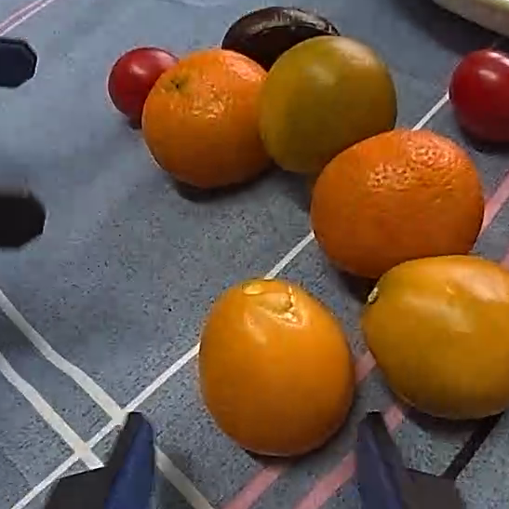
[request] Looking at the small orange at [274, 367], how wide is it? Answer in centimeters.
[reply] 3.3
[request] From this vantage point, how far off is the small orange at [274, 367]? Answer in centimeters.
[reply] 11.0
